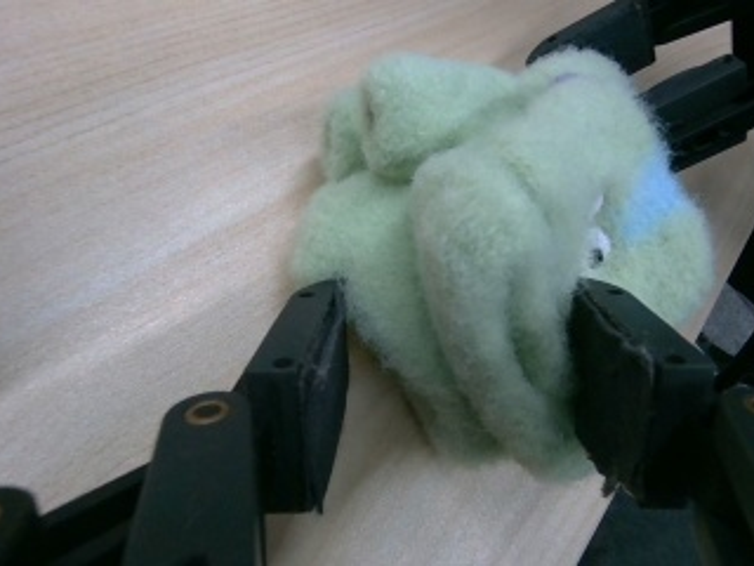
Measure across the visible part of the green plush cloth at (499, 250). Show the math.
Physical size ~ 7.6 cm
Edge pixels: (378, 353), (651, 124)
Size in pixels = sqrt((651 - 378)**2 + (353 - 124)**2) = 356 px
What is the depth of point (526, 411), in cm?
8.5
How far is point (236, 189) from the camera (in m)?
0.115
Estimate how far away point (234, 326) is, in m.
0.103
